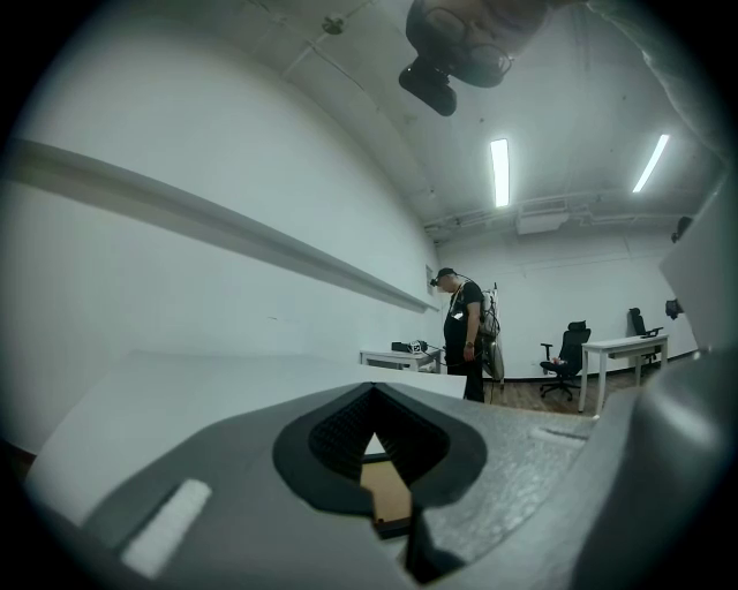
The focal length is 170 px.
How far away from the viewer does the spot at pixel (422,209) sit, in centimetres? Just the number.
277.5
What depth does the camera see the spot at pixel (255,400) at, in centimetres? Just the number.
33.5
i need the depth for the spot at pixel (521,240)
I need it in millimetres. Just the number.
2512
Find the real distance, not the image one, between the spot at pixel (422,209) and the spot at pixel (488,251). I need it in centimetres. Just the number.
147.2
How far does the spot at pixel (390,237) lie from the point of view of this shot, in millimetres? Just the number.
1960
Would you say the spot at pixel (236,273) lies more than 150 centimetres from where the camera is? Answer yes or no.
no
